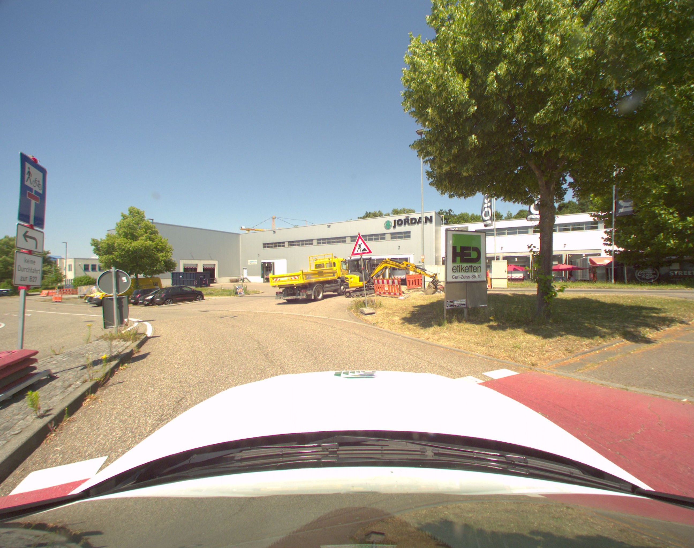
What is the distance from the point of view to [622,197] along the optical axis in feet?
24.5

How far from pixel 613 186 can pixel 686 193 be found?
7862 mm

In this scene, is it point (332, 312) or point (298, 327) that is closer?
point (298, 327)

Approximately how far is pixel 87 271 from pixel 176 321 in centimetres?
7580

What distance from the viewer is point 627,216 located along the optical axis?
14.9m

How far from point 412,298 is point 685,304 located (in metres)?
8.75

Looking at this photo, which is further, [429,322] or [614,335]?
[429,322]

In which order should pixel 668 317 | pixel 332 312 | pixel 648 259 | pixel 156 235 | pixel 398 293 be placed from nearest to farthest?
1. pixel 668 317
2. pixel 332 312
3. pixel 398 293
4. pixel 648 259
5. pixel 156 235

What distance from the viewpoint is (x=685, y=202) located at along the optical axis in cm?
1273

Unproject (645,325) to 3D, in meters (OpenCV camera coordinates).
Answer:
(6.53, 1.17, 5.76)

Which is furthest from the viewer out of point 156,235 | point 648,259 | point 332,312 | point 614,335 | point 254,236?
point 254,236

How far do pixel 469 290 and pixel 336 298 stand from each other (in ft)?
33.5

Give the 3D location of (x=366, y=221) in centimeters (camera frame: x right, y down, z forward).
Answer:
(245, -864, 4481)

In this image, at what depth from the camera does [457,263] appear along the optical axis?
7.16 m

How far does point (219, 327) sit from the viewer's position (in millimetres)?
8391

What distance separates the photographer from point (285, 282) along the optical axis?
15.2m

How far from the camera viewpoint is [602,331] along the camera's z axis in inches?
217

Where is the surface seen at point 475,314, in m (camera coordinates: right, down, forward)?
(3.59, 1.21, 7.56)

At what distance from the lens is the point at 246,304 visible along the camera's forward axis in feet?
56.3

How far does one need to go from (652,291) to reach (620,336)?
9132 millimetres

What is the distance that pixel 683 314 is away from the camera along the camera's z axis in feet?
21.6

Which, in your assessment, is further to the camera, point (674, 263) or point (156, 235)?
point (156, 235)

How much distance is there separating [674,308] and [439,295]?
24.4ft
